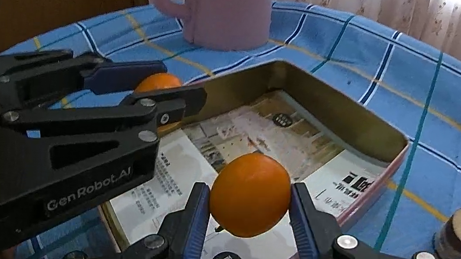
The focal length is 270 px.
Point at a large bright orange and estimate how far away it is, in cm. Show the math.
Pixel: (250, 193)
Edges: (223, 227), (278, 162)
Apparent size = sqrt((278 - 223)^2 + (227 - 162)^2) = 85 px
True size: about 3.7 cm
Depth = focal length * true size / apparent size = 270 * 3.7 / 85 = 11.8 cm
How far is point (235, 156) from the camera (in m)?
0.212
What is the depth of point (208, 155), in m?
0.210
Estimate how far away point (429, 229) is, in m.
0.162
